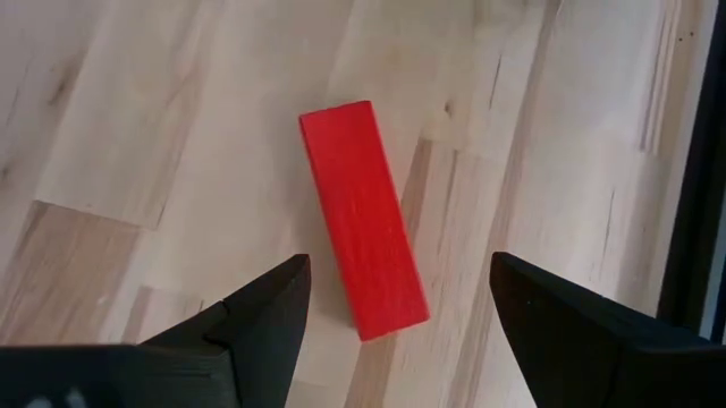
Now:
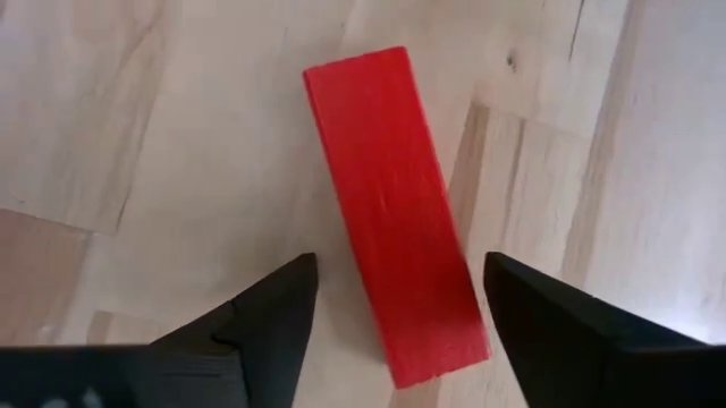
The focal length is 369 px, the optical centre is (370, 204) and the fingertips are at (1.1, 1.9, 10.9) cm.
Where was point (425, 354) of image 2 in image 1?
[384, 315]
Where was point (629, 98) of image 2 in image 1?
[532, 135]
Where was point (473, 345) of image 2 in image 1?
[418, 309]
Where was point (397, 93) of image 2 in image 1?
[364, 133]
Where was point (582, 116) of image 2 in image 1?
[499, 147]
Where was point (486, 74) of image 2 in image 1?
[429, 117]
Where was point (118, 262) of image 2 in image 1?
[159, 250]
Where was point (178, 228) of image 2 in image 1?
[208, 225]
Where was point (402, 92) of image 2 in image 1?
[367, 132]
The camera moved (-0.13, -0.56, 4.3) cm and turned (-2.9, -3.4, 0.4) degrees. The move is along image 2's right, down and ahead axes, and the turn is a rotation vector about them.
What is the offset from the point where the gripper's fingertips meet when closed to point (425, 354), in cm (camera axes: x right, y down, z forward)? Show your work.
Same point in image 1: (384, 315)
Lens distortion: small
Without the rotation = (384, 315) rotated by (2.9, 3.4, -0.4) degrees = (406, 295)
Parallax in y = 295 - 354 = -59 px
Pixels from centre = 295 - 204 = 91 px
Depth = (focal length * move down - pixels from centre * move ahead) / parallax = (369 * (-0.56) - 91 * 4.3) / (-59) = (-206.64 - 391.3) / (-59) = -597.94 / (-59) = 10.1 cm
Right of the camera = (x - centre x) * depth / focal length = (425 - 370) * 10.1 / 369 = 1.5 cm
Down from the camera = (y - centre y) * depth / focal length = (354 - 204) * 10.1 / 369 = 4.1 cm
From the fingertips = (right, down, depth) - fingertips = (1.5, 4.1, 10.1) - (1.1, 1.9, 10.9) = (0.4, 2.2, -0.8) cm
Would the fingertips close on that exact spot? no
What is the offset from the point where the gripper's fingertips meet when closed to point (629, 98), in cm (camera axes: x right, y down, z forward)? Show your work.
Same point in image 1: (532, 135)
Lens distortion: small
Without the rotation = (532, 135) rotated by (2.9, 3.4, -0.4) degrees = (560, 112)
Parallax in x = 560 - 629 = -69 px
Pixels from centre = 560 - 370 = 190 px
Depth = (focal length * move right - pixels from centre * move ahead) / parallax = (369 * (-0.13) - 190 * 4.3) / (-69) = (-47.97 - 817) / (-69) = -864.97 / (-69) = 12.5 cm
Right of the camera ~ 8.9 cm
Down from the camera ~ -3.7 cm
From the fingertips = (right, down, depth) - fingertips = (8.9, -3.7, 12.5) - (1.1, 1.9, 10.9) = (7.8, -5.6, 1.6) cm
Would the fingertips close on that exact spot? no
